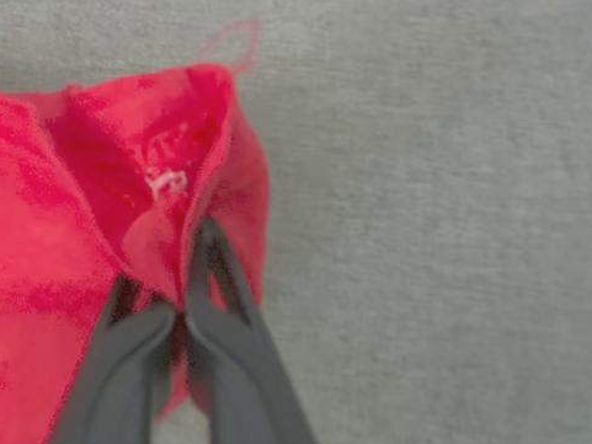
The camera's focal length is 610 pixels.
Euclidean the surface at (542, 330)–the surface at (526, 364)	1.2 cm
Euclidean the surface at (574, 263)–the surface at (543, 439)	5.6 cm
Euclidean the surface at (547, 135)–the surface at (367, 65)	6.3 cm
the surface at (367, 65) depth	20.8 cm
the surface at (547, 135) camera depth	21.7 cm
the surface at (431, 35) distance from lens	21.5 cm
